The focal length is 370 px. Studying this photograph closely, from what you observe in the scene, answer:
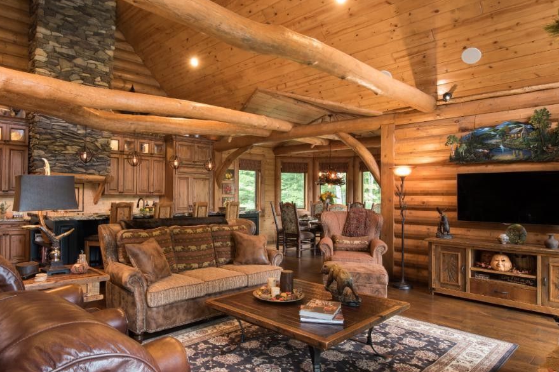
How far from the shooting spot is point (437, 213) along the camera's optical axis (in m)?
5.68

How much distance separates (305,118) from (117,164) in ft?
14.0

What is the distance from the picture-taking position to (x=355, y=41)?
17.0 ft

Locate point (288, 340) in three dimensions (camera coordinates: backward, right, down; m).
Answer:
(-3.26, 0.07, 1.37)

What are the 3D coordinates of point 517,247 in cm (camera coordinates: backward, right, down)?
(-457, 274, 73)

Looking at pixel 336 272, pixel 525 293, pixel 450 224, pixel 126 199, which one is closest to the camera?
pixel 336 272

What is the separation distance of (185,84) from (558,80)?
632 centimetres

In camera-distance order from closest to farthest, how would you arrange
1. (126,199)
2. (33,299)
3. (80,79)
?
1. (33,299)
2. (80,79)
3. (126,199)

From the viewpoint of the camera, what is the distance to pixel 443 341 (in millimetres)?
3453

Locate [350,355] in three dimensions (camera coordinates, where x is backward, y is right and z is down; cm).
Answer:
(-305, 56, 138)

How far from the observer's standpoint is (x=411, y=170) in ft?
19.3

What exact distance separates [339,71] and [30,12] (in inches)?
246

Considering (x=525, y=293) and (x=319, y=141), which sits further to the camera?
(x=319, y=141)

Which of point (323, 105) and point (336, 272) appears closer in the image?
point (336, 272)

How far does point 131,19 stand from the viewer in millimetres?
7298

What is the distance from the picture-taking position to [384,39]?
5.00m

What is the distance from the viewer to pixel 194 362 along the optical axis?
2.78m

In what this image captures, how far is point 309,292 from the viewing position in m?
3.35

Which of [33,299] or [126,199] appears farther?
[126,199]

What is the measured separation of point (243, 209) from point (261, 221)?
24.9 inches

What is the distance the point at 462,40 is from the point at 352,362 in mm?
3927

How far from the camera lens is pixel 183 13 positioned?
2644 mm

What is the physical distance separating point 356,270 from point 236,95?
14.8 ft
